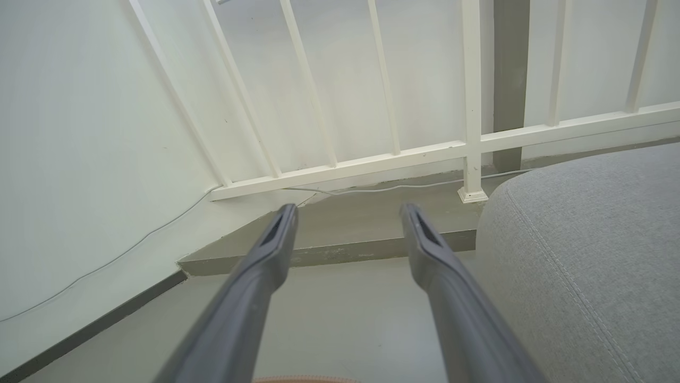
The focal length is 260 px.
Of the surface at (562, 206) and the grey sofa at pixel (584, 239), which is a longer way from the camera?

The surface at (562, 206).

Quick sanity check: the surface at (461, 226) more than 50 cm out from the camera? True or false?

True.

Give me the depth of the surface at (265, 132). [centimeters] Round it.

Approximately 100 cm.

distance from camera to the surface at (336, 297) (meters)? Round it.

Approximately 0.69 m.

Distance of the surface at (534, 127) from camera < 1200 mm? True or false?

True.

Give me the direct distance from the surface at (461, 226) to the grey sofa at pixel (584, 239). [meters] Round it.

Approximately 0.44 m.

